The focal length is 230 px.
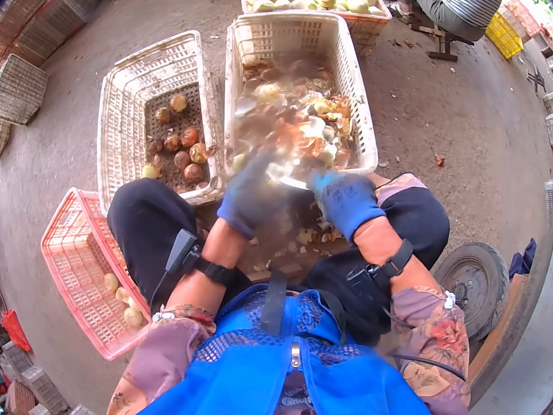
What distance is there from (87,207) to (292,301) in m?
0.612

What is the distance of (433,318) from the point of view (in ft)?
0.754

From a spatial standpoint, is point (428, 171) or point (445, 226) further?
point (428, 171)

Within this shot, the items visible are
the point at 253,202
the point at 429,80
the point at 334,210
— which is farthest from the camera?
the point at 429,80

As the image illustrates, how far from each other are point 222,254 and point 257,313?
0.356ft

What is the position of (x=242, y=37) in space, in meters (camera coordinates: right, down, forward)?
(-0.105, -0.530, 0.549)

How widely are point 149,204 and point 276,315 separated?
26.2 centimetres

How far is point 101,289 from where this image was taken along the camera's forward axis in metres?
0.651

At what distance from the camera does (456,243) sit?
716 mm

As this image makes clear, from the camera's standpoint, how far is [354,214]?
31.8cm

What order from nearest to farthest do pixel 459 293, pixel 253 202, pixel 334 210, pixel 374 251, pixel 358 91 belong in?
1. pixel 374 251
2. pixel 334 210
3. pixel 253 202
4. pixel 358 91
5. pixel 459 293

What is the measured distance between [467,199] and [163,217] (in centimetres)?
108.3

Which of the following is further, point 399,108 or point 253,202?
point 399,108

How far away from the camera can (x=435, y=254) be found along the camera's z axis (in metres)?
0.301

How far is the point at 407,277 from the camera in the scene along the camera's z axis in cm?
26.8

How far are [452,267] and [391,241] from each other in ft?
2.099

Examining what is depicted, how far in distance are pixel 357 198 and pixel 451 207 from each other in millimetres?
717

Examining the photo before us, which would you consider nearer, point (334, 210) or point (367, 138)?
point (334, 210)

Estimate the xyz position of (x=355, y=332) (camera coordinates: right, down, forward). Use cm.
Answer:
(14.5, 22.9, 35.0)

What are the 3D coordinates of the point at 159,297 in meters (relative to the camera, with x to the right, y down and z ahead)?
(-0.196, 0.151, 0.319)

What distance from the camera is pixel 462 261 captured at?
0.600m

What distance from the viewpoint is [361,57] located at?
27.65 inches

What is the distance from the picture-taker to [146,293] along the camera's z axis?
32.3 centimetres
